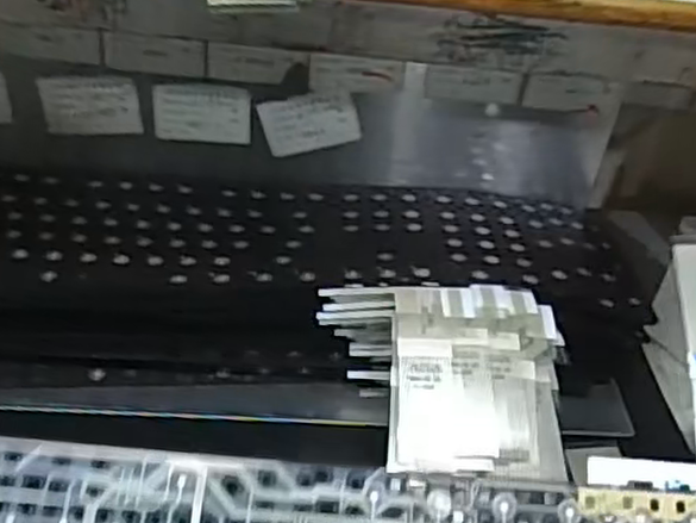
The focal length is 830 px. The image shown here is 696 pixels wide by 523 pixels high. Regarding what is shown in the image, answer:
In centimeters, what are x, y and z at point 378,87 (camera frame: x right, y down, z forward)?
(1.9, -10.9, 52.6)

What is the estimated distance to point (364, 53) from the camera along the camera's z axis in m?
0.343

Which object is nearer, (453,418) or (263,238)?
(453,418)

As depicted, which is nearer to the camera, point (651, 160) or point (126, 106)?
point (126, 106)

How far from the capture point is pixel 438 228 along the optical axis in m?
0.512

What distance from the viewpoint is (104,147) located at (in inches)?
23.19

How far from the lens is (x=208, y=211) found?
532 mm

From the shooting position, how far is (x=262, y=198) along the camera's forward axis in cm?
54.7

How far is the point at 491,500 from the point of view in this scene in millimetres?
301

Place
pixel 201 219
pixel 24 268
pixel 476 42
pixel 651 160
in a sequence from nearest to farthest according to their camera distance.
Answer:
pixel 476 42
pixel 24 268
pixel 201 219
pixel 651 160

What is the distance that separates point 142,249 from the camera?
1.602 ft

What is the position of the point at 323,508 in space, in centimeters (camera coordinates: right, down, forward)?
(-0.9, 9.0, 30.1)

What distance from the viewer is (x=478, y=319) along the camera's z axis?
1.407 feet

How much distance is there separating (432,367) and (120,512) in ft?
0.553

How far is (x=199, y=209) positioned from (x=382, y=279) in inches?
5.67

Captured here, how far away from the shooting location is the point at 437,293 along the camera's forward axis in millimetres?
443

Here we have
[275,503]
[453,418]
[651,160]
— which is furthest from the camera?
[651,160]

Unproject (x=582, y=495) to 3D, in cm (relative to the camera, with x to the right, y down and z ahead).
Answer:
(8.5, 8.5, 30.1)

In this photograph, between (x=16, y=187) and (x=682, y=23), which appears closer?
(x=682, y=23)

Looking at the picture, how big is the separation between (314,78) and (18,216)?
0.656 ft

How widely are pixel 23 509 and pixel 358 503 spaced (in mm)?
122

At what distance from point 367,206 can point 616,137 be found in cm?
27.1

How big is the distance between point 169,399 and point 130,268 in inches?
3.07
